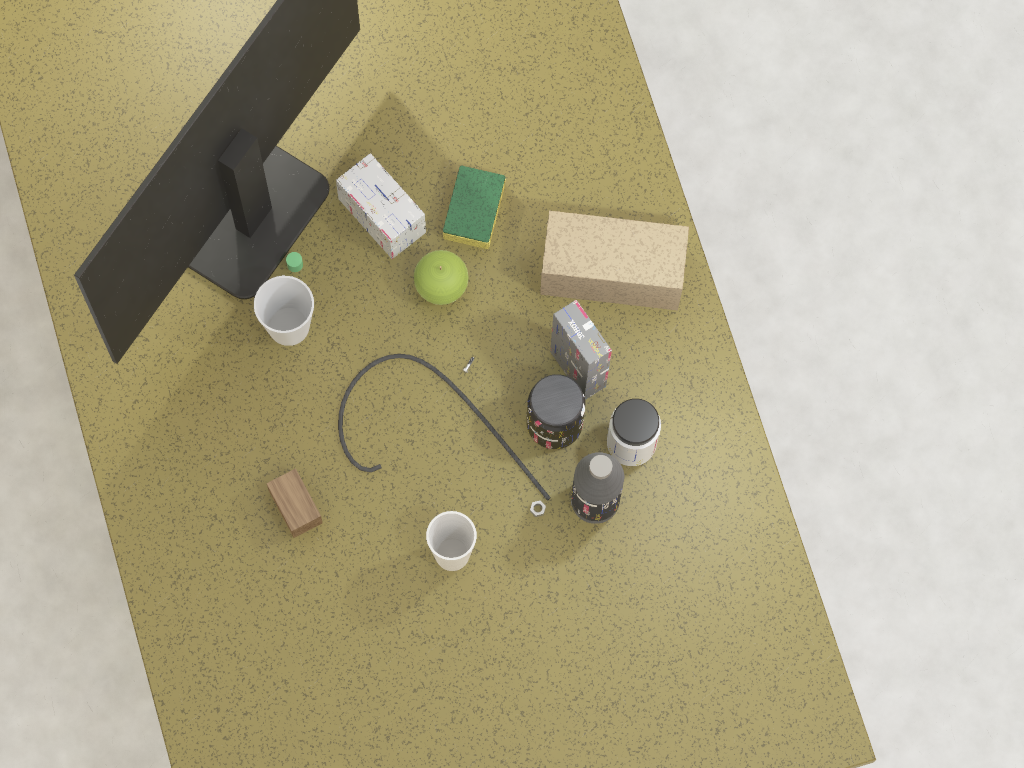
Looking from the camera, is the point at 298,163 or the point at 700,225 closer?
the point at 298,163

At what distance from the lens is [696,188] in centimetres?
458.5

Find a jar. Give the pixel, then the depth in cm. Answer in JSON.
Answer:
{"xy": [555, 411], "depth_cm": 366.3}

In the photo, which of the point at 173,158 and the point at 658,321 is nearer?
the point at 173,158

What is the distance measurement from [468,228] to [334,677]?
662mm

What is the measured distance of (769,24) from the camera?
467.2cm

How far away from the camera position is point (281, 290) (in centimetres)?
376.9

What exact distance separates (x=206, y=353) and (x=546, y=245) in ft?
1.651

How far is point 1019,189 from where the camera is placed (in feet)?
15.062

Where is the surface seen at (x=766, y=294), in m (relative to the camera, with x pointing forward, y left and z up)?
(4.533, -0.427, 0.150)

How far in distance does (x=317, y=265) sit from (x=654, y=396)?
51.4cm

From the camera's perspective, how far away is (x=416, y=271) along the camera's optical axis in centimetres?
378.8

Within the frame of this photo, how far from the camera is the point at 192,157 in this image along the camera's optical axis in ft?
11.445

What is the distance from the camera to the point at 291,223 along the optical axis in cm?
385.1

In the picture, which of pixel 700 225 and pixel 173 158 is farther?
pixel 700 225

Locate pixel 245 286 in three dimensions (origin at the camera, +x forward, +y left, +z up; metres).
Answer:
(3.823, 0.377, 0.138)

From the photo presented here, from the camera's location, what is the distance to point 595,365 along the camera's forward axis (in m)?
3.650

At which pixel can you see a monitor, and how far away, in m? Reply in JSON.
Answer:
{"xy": [223, 178], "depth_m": 3.651}

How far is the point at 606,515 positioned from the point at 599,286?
0.322 meters
